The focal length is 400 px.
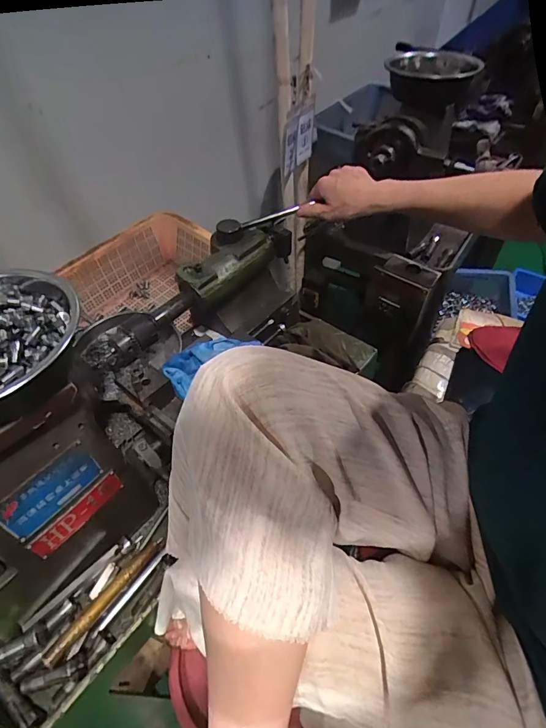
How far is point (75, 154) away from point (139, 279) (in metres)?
0.268

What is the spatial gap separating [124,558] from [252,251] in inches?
17.71

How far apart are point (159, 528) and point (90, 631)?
0.442 ft

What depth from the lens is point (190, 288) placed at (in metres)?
0.519

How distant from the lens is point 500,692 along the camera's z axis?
0.980 ft

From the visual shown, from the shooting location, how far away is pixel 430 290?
0.831 meters

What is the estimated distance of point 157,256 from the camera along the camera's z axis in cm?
85.1

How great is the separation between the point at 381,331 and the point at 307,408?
63.9 centimetres

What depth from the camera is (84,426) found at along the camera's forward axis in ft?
1.391

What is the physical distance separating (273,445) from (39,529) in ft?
0.947

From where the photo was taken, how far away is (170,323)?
1.714 feet

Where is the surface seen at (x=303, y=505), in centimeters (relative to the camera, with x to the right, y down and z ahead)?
(2.4, 11.5, 32.7)

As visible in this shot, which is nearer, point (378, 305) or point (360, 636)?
point (360, 636)

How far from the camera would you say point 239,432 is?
318 mm

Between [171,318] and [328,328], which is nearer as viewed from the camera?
[171,318]

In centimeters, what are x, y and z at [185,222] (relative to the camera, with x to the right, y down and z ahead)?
(-17.4, -27.9, 79.9)

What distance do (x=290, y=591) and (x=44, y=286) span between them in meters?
0.359

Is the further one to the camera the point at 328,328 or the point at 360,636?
the point at 328,328

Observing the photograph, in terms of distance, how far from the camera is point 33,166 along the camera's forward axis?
32.23 inches

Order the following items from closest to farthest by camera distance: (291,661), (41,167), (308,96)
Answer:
(291,661) → (308,96) → (41,167)

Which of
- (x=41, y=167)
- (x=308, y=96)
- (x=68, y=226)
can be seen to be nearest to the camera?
(x=308, y=96)

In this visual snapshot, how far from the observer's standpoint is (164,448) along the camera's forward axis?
19.60 inches

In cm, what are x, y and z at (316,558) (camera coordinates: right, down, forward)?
(3.6, 16.0, 33.3)
